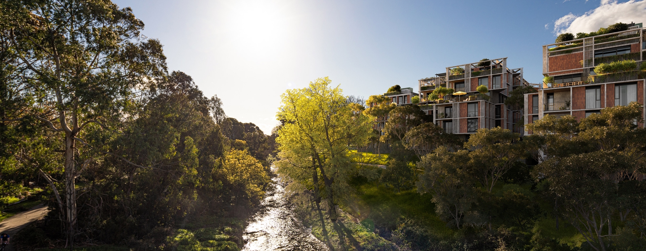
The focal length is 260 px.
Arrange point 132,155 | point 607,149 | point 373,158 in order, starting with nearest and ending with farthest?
point 607,149 < point 132,155 < point 373,158

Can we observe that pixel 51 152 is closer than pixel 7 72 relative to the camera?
No

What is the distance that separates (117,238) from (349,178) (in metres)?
20.3

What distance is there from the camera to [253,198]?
34.6 metres

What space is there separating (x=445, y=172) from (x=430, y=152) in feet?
62.9

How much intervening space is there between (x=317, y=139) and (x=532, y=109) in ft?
111

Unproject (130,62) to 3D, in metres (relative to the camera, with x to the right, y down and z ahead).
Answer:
(-15.63, -5.11, 21.20)

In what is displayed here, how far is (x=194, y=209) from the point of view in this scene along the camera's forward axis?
2717 cm

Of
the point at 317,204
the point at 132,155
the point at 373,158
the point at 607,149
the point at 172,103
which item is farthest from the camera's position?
the point at 373,158

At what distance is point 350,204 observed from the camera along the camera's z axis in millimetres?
30766

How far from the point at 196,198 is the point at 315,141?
1399cm

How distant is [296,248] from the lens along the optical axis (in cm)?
2234

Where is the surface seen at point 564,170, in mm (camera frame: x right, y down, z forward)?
(12990, 2443, 14062)

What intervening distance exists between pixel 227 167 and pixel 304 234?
43.1 feet

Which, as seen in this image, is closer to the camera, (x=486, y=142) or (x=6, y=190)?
(x=6, y=190)

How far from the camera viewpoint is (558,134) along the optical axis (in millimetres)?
21031

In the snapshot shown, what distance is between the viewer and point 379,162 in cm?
4838

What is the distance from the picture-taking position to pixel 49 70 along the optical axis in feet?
55.1

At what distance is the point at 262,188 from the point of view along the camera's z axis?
41281 millimetres

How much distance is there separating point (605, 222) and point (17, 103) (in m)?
37.3

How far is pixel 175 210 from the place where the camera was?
993 inches

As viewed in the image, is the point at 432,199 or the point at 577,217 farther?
the point at 432,199

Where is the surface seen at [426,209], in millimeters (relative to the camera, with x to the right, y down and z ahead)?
(9926, 8102, 25047)
